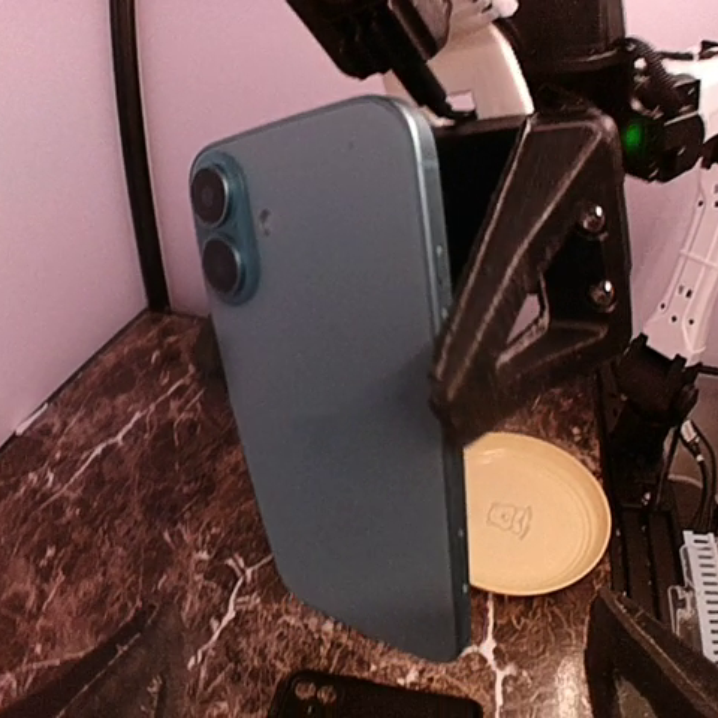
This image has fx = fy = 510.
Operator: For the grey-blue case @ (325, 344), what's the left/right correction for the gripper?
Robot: 1.4cm left
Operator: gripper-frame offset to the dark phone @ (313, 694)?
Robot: 5.1cm left / 28.1cm down / 13.9cm forward
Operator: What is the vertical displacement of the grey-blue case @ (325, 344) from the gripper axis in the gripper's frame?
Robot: 4.5cm up
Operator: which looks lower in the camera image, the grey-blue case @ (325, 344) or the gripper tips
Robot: the gripper tips
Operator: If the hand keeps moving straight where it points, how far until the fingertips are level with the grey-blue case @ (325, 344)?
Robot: 4.0cm
